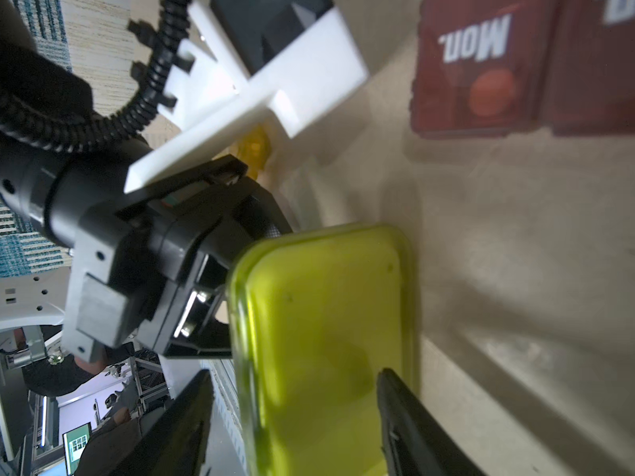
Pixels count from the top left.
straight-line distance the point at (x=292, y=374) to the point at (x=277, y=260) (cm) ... 3
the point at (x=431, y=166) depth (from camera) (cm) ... 10
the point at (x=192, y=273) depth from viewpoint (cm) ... 9
